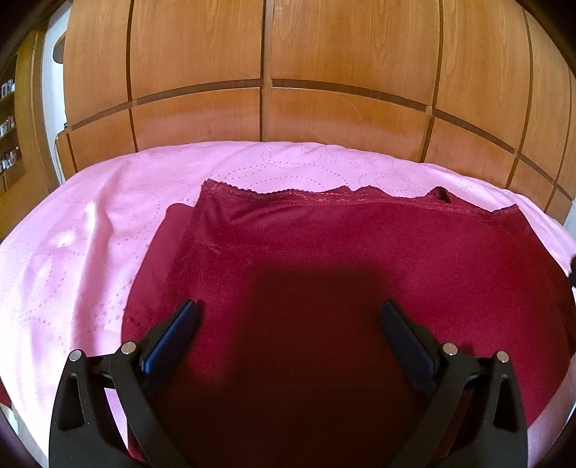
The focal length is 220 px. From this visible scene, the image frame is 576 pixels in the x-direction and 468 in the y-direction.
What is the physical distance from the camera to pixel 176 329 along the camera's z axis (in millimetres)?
83

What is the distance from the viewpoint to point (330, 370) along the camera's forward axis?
3.61 inches

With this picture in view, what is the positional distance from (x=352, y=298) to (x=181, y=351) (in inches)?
3.75

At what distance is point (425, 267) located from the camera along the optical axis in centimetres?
13.4

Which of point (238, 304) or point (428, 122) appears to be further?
point (428, 122)

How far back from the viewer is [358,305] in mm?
117

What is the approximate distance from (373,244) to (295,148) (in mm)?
250

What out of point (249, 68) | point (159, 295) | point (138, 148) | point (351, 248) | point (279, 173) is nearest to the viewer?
point (159, 295)

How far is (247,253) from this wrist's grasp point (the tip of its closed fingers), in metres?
0.039

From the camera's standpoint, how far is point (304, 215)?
16.3 centimetres

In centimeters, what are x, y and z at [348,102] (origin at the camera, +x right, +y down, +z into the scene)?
(11.7, -26.9, 35.7)

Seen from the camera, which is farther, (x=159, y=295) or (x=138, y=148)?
(x=138, y=148)

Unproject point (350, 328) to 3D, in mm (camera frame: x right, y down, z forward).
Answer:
(33, 47, 108)

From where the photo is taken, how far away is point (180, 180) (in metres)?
0.256

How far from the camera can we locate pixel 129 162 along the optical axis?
0.310 meters

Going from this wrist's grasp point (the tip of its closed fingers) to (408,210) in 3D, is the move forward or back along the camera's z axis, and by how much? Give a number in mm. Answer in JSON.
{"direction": "forward", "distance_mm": 40}

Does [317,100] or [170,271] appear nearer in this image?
[170,271]

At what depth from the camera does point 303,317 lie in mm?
113

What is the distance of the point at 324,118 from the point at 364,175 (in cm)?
18.6

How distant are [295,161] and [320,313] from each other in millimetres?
238

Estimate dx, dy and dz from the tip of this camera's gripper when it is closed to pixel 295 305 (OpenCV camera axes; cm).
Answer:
(0.4, 0.1, -1.2)

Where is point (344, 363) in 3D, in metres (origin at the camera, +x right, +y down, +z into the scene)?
(0.028, 0.060, 0.094)

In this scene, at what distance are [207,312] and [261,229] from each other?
0.229 ft

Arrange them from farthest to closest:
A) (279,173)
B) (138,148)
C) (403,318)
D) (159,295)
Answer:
(138,148) > (279,173) > (159,295) > (403,318)

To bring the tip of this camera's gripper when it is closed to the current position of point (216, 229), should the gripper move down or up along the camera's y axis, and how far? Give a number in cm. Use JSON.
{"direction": "up", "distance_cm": 4.3}

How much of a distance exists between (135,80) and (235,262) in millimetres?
515

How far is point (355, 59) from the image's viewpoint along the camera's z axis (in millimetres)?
299
